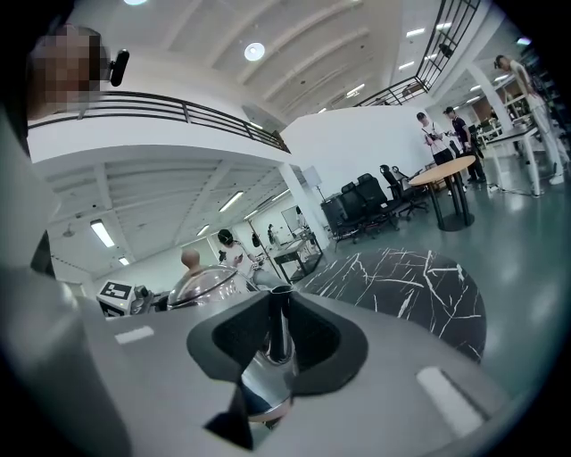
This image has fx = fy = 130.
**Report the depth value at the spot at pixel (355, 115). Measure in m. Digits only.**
2.79

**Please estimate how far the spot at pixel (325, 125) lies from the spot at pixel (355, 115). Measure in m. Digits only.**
0.89

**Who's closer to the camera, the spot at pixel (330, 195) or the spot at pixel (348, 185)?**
spot at pixel (348, 185)

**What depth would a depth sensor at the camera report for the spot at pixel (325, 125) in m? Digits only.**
3.25

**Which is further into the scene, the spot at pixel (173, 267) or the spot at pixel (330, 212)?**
spot at pixel (173, 267)

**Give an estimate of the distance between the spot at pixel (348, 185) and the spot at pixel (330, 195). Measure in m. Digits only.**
0.88

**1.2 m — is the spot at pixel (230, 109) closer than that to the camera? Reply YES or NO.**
NO

